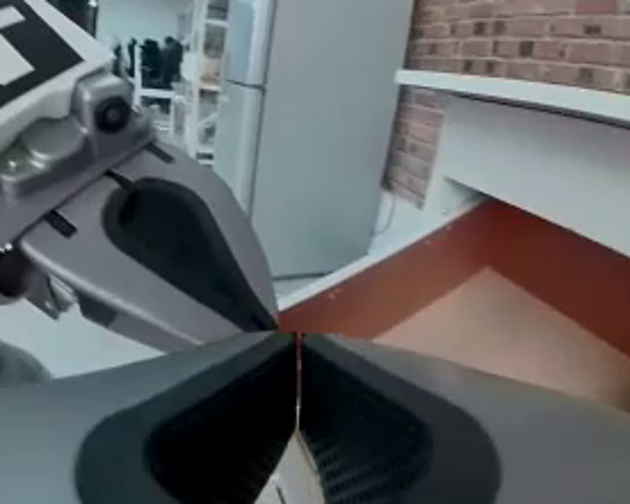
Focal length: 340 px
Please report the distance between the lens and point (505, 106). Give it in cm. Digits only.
25.2
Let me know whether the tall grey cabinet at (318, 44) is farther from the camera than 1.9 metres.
no
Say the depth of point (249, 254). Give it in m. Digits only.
0.163
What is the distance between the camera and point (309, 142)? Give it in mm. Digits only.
1085
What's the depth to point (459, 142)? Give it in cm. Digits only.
30.4
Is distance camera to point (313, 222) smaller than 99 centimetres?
no
